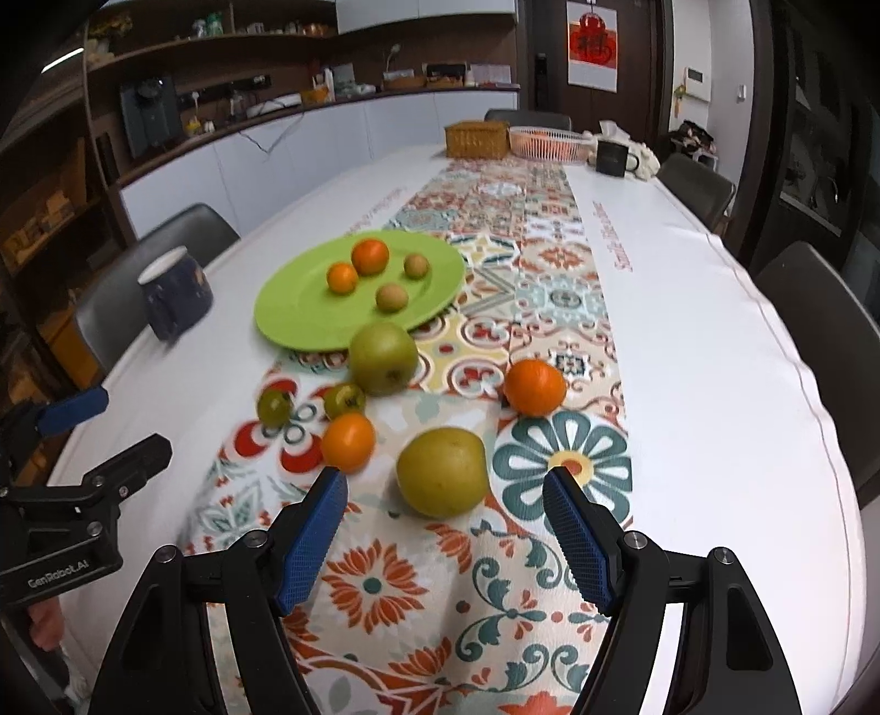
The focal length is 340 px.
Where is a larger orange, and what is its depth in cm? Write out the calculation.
Location: (535, 386)
Opposite edges: (504, 379), (565, 397)
Apparent size = √((565 - 504)² + (397 - 379)²) = 64 px
Real size ≈ 4.0 cm
Distance = focal length · real size / apparent size = 340 · 4.0 / 64 = 21.2 cm
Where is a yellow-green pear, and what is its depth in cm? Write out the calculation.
Location: (441, 471)
Opposite edges: (397, 478), (487, 468)
Apparent size = √((487 - 397)² + (478 - 468)²) = 91 px
Real size ≈ 4.6 cm
Distance = focal length · real size / apparent size = 340 · 4.6 / 91 = 17.2 cm
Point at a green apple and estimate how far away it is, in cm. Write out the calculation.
Location: (383, 358)
Opposite edges: (369, 395), (395, 325)
Apparent size = √((395 - 369)² + (395 - 325)²) = 75 px
Real size ≈ 5.0 cm
Distance = focal length · real size / apparent size = 340 · 5.0 / 75 = 22.7 cm
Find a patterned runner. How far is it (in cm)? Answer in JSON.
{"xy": [550, 286], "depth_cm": 32.4}
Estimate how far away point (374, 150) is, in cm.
169.6
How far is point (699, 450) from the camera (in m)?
0.190
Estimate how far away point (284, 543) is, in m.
0.073
